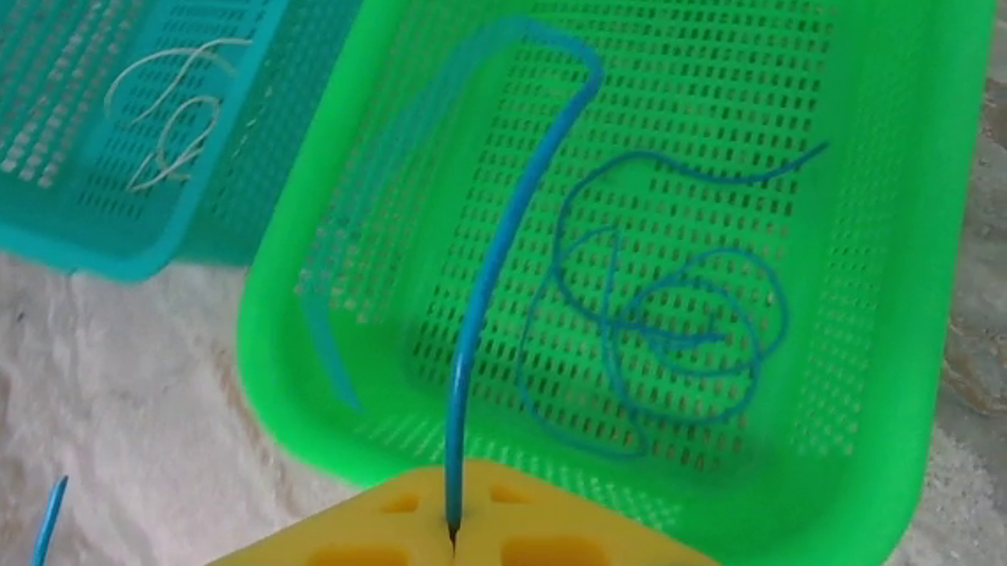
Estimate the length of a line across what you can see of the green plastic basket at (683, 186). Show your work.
Actual span ≈ 25.8 cm
Opposite edges: (311, 130), (958, 228)
Span in the image = √((958 - 311)² + (228 - 130)²) = 654 px
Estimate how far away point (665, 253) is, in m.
0.35
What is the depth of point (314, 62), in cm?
42.7
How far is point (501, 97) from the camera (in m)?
0.41
